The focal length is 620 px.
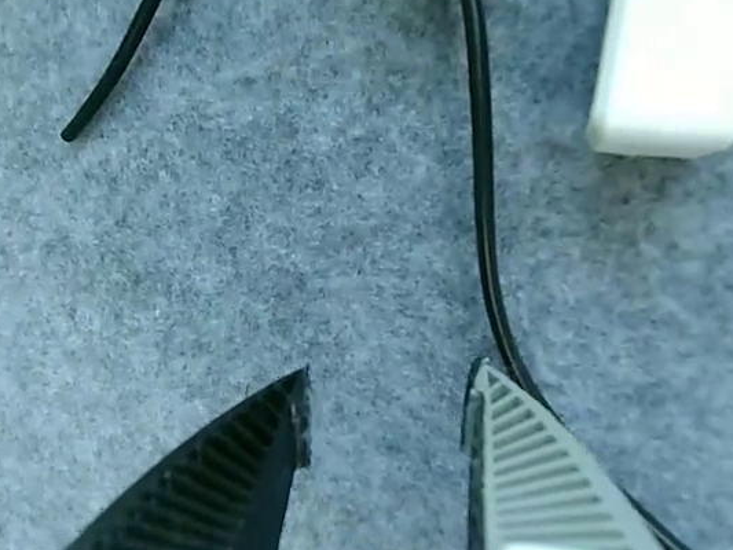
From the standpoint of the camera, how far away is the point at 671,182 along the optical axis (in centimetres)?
12.2

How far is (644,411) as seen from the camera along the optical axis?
0.421 ft

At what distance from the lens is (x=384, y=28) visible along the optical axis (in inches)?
5.64

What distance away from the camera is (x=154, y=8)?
168mm

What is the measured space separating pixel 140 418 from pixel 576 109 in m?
0.153

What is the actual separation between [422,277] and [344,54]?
0.055 metres

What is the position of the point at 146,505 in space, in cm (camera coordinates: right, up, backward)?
(-3.2, -3.3, -8.8)

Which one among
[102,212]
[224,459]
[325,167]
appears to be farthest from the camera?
[102,212]

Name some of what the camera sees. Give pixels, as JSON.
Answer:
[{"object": "black cord", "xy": [483, 208]}, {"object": "white block", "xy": [682, 57]}]

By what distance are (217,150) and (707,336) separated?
12.4 cm

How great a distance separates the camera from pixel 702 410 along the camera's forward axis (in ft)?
0.406

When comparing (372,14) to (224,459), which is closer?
(224,459)

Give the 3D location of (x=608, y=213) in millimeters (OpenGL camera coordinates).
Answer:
(48, 12, -127)

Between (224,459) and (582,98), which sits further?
(582,98)

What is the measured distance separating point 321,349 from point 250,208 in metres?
0.042

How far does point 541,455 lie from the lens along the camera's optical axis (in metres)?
0.096

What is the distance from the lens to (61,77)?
0.637ft

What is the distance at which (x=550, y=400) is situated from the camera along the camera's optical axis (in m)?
0.136
